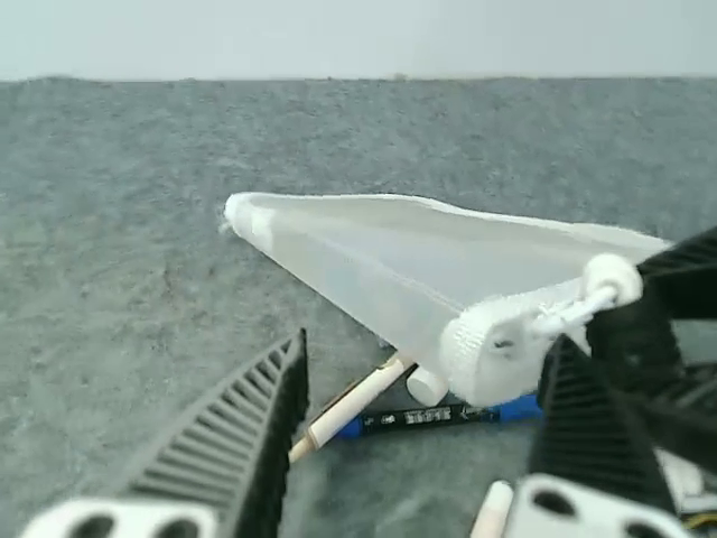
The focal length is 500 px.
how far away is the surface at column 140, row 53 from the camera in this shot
about 46.3 cm
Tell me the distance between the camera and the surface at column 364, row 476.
about 23.0 cm
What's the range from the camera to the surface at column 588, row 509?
about 7.2 cm
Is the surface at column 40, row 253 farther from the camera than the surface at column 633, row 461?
yes
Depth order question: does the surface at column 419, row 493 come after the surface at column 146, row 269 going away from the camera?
no
